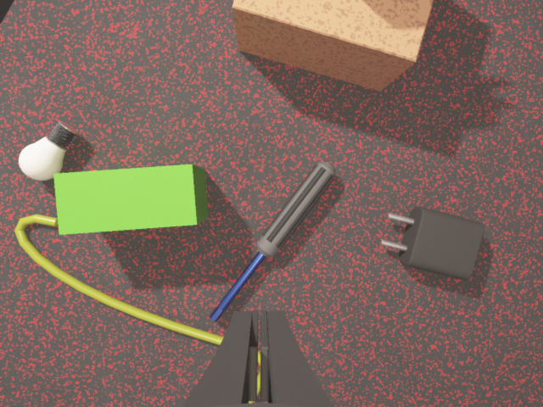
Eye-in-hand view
- camera depth of the spot at (5,34): 26 cm
- the screwdriver @ (282,226) z-depth: 25 cm
- true distance the screwdriver @ (282,226) to the block @ (131,198): 10 cm
- the charger @ (439,242) distance to camera: 25 cm
- farther one between the spot at (240,309) and the spot at (75,207): the spot at (240,309)
- est. distance the charger @ (439,242) to the bulb @ (47,153): 26 cm
- further back: the block @ (131,198) or the spot at (17,332): the spot at (17,332)
- camera range to the bulb @ (47,153): 24 cm
